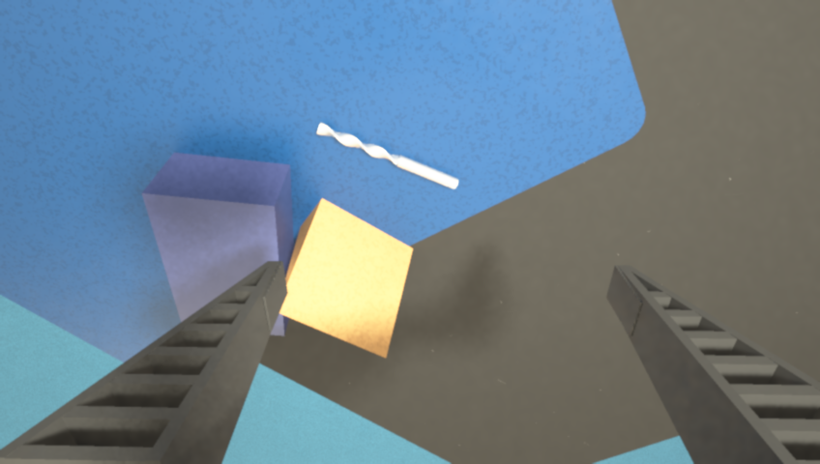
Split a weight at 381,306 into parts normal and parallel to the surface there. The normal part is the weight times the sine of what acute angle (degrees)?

21°

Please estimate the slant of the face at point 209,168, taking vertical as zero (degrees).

0°

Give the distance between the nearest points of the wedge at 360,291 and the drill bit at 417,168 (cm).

4.0 cm

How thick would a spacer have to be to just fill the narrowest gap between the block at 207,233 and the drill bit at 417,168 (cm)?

2.7 cm

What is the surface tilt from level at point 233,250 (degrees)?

0°

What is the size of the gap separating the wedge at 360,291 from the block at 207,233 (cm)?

0.4 cm

